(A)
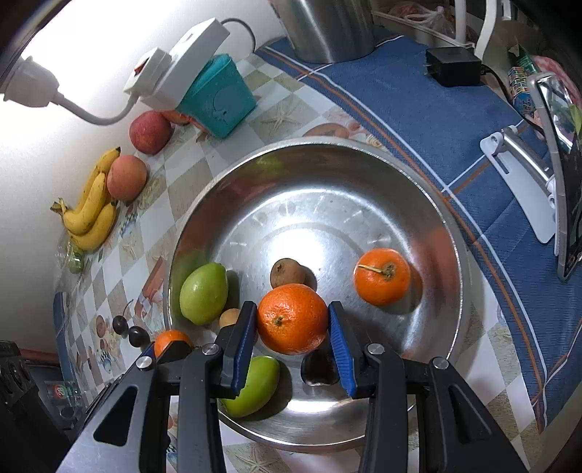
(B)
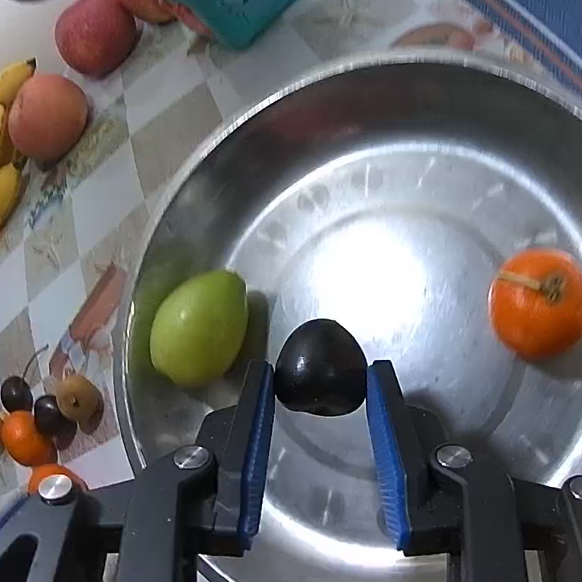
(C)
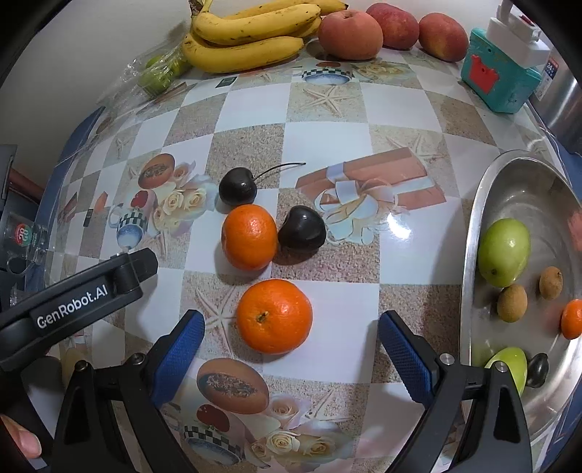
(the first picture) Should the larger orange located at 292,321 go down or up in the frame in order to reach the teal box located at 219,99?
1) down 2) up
2)
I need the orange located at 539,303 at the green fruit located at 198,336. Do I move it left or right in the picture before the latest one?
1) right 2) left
2)
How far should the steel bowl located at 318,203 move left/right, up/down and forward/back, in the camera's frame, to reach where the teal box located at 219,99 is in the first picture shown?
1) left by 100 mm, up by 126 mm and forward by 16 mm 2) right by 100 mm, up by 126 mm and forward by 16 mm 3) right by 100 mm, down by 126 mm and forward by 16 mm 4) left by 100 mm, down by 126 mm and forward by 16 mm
1)
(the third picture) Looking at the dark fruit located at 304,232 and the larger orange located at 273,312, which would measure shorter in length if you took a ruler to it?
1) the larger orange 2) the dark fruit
2)
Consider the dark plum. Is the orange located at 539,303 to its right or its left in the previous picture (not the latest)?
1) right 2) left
1)
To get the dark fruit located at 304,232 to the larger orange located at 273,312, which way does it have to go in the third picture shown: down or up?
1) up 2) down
2)
